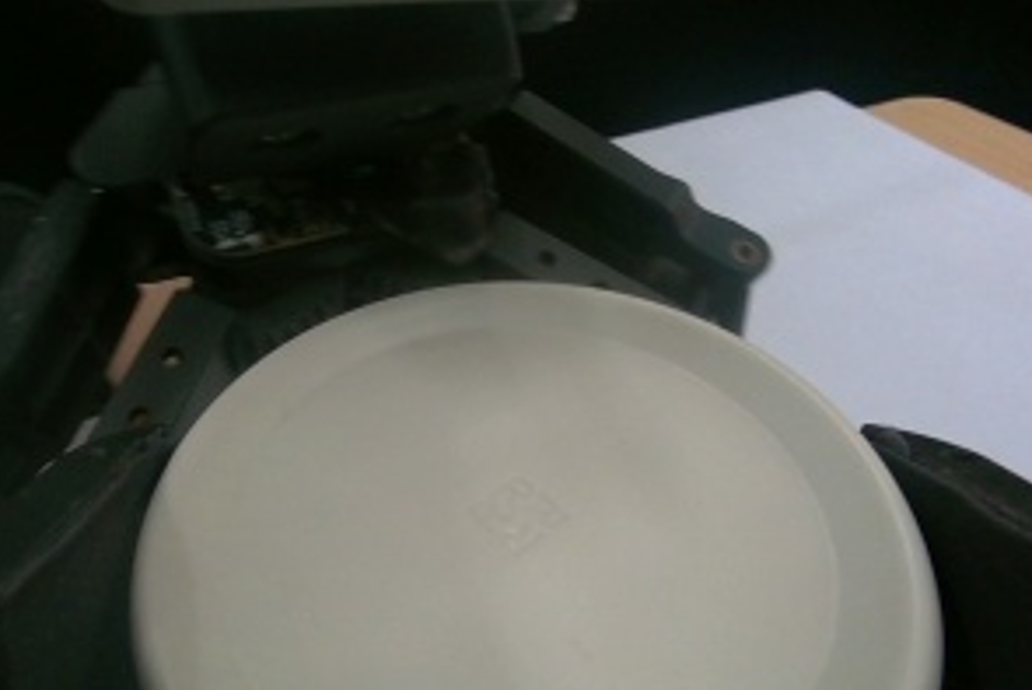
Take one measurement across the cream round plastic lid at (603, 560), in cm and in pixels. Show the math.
True size ≈ 7.4 cm
Edge pixels: (138, 560), (925, 560)
Size in the image = 925 - 138 = 787 px
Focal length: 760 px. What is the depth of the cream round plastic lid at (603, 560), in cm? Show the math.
Distance from the camera = focal length · true size / size in the image = 760 · 7.4 / 787 = 7.1 cm
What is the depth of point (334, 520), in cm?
7.5
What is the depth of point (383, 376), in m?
0.09
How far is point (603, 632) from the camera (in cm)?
6.7
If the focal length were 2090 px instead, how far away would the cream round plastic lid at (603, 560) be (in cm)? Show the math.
Distance from the camera = focal length · true size / size in the image = 2090 · 7.4 / 787 = 19.7 cm
